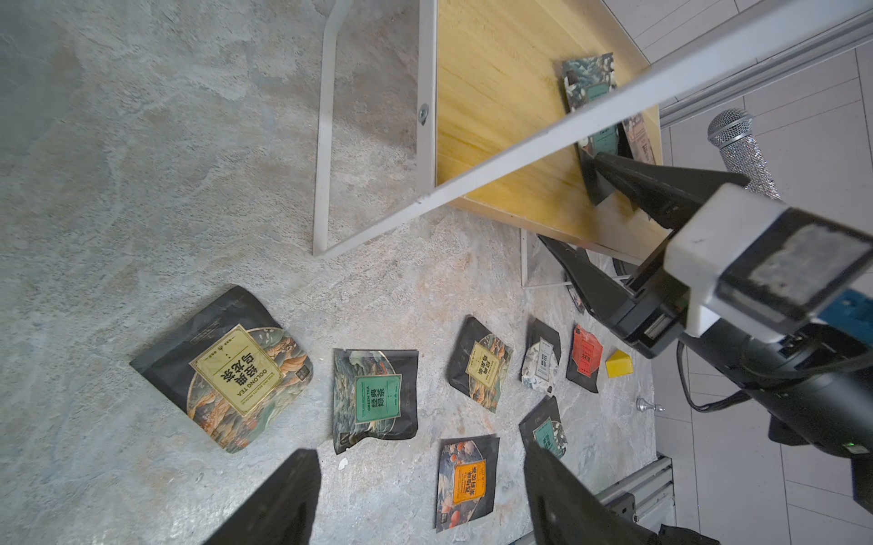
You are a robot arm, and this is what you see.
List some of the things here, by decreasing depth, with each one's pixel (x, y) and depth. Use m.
1. yellow block: [619, 364], 0.524 m
2. black tea packet: [583, 364], 0.474 m
3. black tea packet: [543, 426], 0.408 m
4. black tea packet: [539, 369], 0.404 m
5. black tea packet: [479, 363], 0.346 m
6. black tea packet: [467, 468], 0.327 m
7. black tea packet: [375, 393], 0.273 m
8. black tea packet: [232, 368], 0.213 m
9. wooden shelf: [499, 61], 0.159 m

